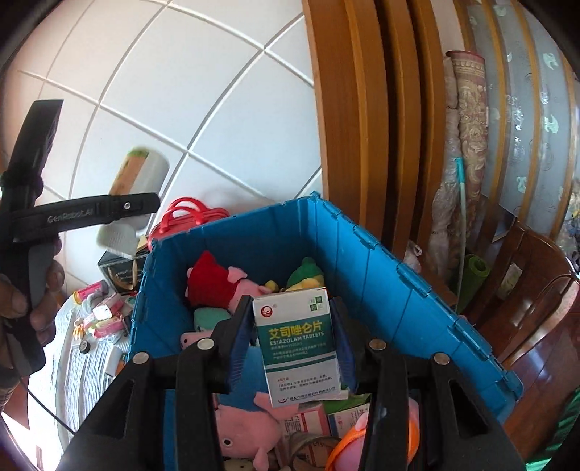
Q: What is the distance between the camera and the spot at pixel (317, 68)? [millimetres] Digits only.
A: 487
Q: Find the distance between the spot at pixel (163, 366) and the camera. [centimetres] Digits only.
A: 6.6
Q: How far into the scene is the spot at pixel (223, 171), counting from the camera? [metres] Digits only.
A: 0.711
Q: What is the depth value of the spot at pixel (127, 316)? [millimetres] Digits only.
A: 586
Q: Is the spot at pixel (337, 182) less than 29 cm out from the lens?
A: no
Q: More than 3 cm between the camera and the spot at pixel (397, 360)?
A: yes
